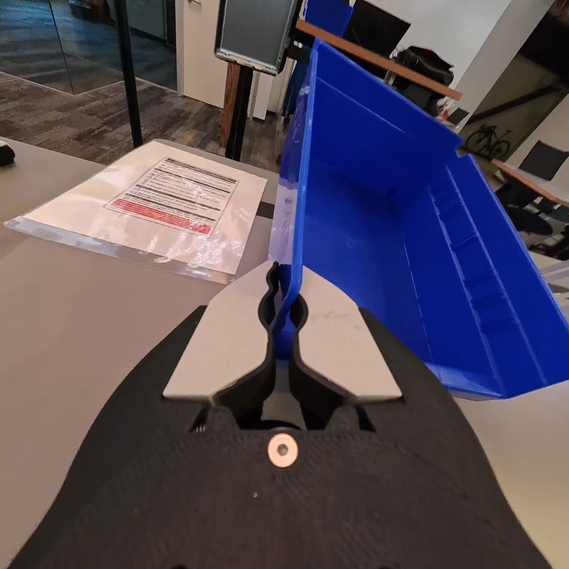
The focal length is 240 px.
If I'm looking through this camera, how far away is the laminated sheet @ (148, 212)?
Options: 4.7 cm | 30.2 cm | 16.3 cm | 8.8 cm
30.2 cm
what depth is the beige table @ (92, 323) at
Options: 10.1 cm | 19.3 cm
19.3 cm
Please tell me the depth of the spot at pixel (49, 20) as seen from the camera.
Options: 340.0 cm | 531.0 cm | 1295.6 cm | 829.5 cm
340.0 cm
Looking at this photo, what's the depth of the blue bin @ (354, 215)?
Options: 29.6 cm | 19.5 cm
29.6 cm
If you measured straight from the blue bin @ (354, 215) to the beige table @ (92, 323) with a ruler, what would you get?
Options: 3.1 cm | 13.7 cm | 28.8 cm | 6.5 cm
28.8 cm
